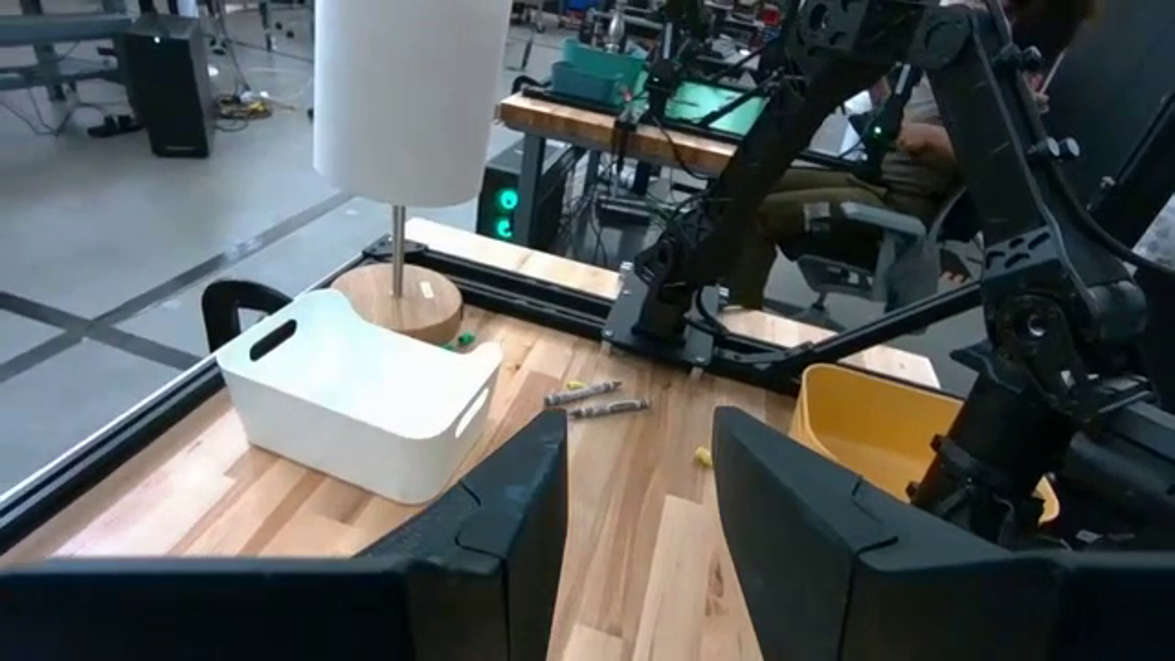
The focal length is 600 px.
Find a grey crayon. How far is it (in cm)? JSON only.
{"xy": [570, 395], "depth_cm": 60.8}
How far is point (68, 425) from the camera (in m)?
1.547
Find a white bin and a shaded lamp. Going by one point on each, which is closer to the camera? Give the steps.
White bin: pixel (316, 369), depth ≈ 54.4 cm
Shaded lamp: pixel (410, 54), depth ≈ 46.6 cm
Depths: 46.6 < 54.4
Answer: shaded lamp
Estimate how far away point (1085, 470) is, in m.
0.327
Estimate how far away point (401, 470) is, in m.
0.443
